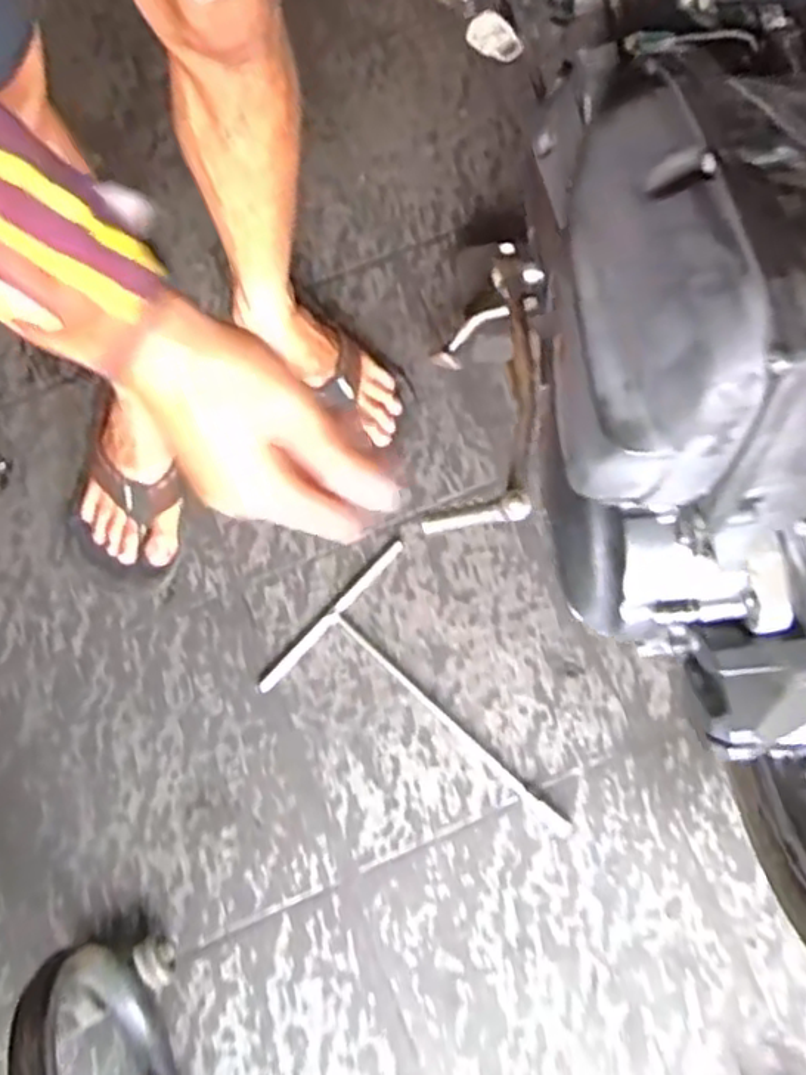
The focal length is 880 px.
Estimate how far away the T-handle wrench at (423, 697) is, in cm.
84.2
